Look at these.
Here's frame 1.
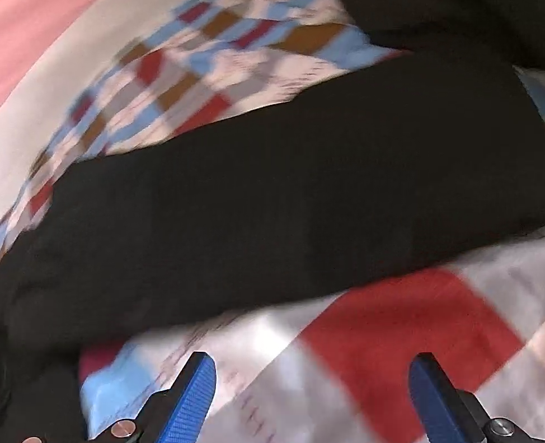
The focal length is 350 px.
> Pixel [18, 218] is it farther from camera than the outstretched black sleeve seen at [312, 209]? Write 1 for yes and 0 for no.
1
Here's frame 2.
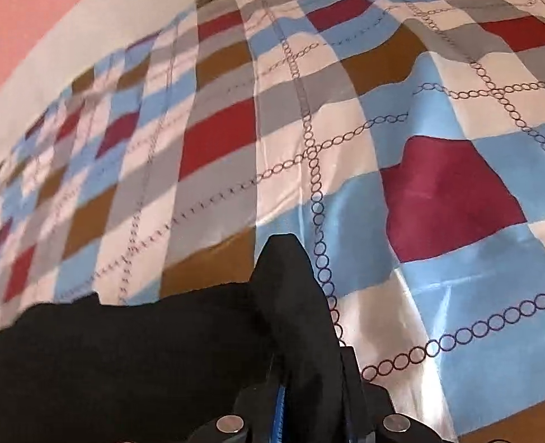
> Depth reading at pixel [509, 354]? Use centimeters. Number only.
10.6
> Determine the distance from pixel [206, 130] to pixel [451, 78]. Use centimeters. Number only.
20.8
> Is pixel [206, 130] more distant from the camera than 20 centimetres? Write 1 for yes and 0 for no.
1
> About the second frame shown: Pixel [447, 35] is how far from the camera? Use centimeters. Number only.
24.8
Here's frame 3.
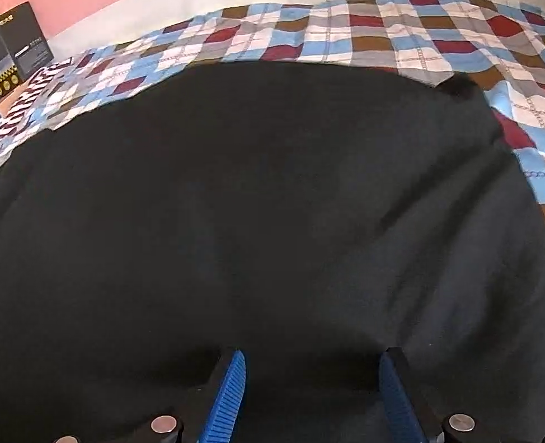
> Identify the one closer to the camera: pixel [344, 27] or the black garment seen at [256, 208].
black garment seen at [256, 208]
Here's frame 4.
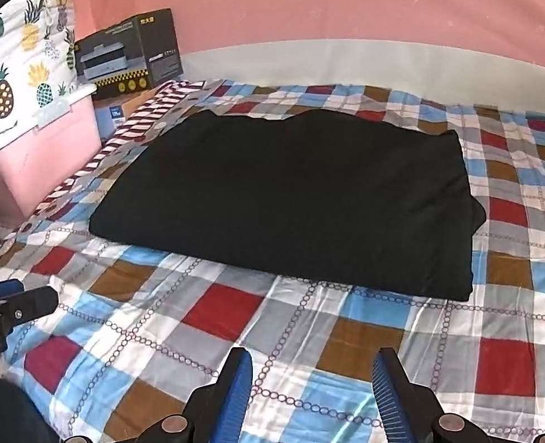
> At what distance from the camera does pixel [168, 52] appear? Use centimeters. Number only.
103.8
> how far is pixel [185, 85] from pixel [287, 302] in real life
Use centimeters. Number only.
92.5
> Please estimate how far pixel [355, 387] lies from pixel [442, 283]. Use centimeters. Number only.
13.6
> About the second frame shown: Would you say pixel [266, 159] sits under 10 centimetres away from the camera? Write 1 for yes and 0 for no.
0
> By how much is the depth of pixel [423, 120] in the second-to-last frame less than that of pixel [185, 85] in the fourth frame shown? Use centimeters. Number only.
87.4
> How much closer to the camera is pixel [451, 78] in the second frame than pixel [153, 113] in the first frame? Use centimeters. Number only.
23.7
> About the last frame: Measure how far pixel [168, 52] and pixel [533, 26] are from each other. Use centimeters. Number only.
109.3
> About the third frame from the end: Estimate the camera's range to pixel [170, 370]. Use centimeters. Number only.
16.0
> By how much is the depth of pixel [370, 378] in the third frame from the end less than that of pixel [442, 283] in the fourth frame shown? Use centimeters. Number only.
18.1
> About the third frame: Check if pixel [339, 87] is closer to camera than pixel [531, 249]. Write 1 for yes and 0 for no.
0
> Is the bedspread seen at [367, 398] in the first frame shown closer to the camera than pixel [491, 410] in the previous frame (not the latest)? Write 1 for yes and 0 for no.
0
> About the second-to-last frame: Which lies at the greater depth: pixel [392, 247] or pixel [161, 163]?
pixel [161, 163]
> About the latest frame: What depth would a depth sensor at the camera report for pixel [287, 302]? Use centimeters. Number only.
37.4
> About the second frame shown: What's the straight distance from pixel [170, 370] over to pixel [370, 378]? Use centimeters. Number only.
10.0
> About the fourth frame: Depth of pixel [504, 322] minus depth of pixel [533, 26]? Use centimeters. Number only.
-28.2
